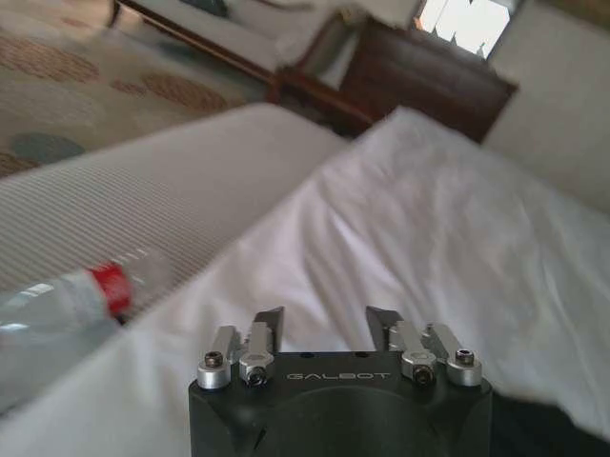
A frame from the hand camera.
distance between the surface at x=417, y=101 and the surface at x=164, y=59 = 1875 mm
the surface at x=119, y=233 range from camera = 580 mm
nearer of the surface at x=417, y=101 and the surface at x=233, y=133 = The surface at x=233, y=133
measured distance the surface at x=464, y=17 to the surface at x=119, y=233 = 2986 mm
more remote of the surface at x=534, y=208 and the surface at x=164, y=59 = The surface at x=164, y=59
true distance the surface at x=291, y=296 to the surface at x=534, y=208 = 830 mm
camera depth of the surface at x=464, y=17 = 2689 mm
